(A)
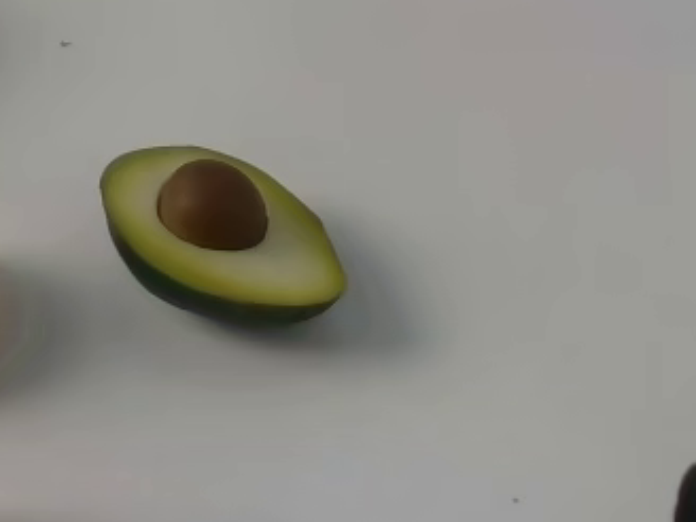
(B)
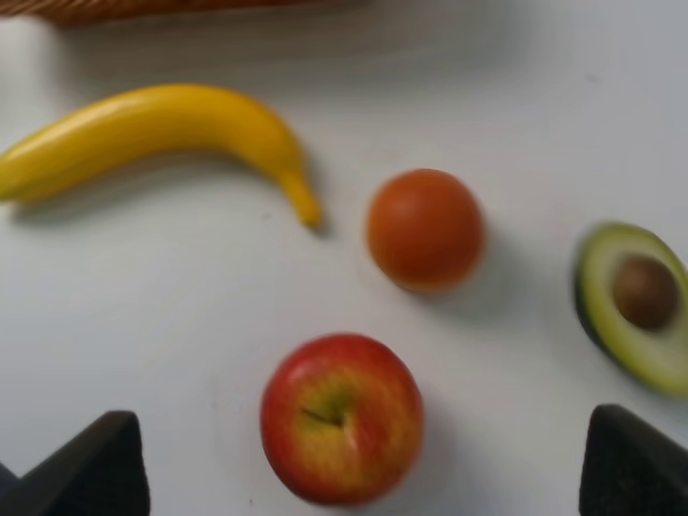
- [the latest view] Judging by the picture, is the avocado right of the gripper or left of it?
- Right.
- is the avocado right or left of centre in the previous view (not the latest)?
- Left.
